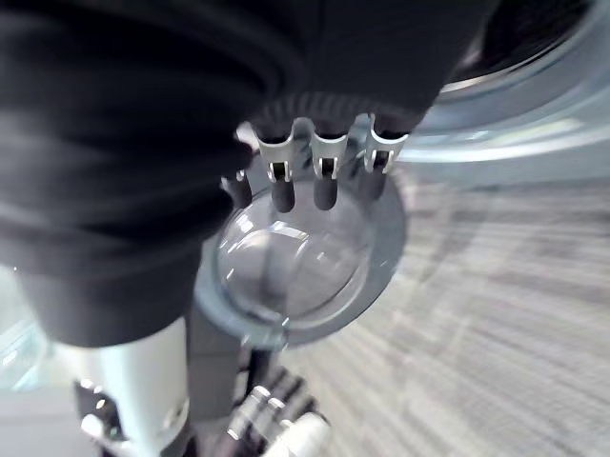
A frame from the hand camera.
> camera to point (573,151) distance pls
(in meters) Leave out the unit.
0.360
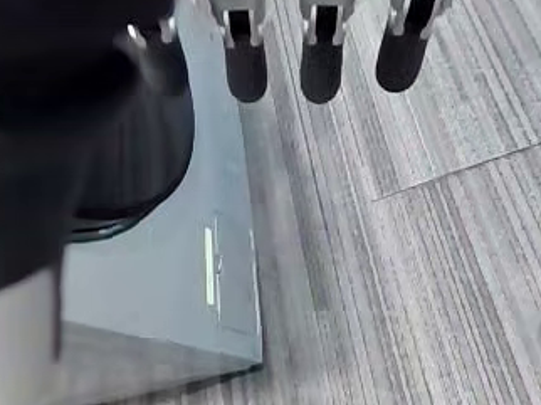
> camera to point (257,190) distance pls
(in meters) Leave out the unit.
0.782
